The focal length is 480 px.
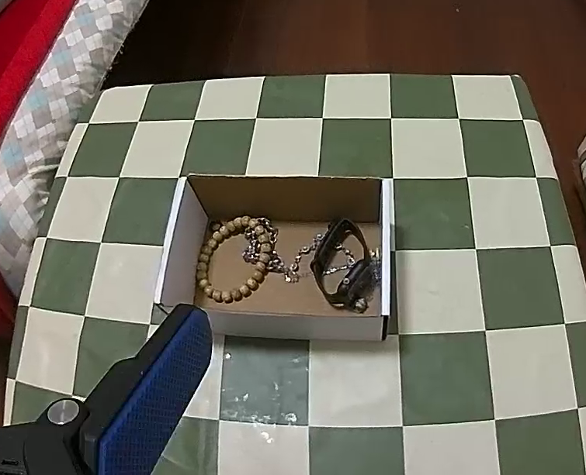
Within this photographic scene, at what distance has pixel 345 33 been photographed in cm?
123.3

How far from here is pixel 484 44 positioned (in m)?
1.16

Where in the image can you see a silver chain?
[277,261]

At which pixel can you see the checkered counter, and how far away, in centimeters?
(490, 421), 35.3 centimeters

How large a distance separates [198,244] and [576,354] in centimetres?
35.9

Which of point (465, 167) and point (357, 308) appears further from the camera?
point (465, 167)

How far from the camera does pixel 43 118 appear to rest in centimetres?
57.7

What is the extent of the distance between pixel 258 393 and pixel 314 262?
0.409ft

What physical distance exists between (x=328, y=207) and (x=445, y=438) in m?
0.23

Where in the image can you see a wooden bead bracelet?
(230,263)

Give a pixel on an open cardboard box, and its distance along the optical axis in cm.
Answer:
(273,328), 38.5 cm

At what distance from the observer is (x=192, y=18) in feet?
4.42

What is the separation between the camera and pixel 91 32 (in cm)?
66.2

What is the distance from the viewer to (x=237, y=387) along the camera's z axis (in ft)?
1.31

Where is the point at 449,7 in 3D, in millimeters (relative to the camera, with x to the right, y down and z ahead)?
(446, -684, 1246)

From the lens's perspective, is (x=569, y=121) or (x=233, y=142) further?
(x=569, y=121)

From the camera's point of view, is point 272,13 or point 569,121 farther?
point 272,13

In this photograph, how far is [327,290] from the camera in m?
0.43

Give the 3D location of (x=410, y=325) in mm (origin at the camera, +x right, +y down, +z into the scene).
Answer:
(99, 78, 402)

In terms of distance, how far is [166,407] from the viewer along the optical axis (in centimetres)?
9.7

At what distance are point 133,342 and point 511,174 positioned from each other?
41.2cm
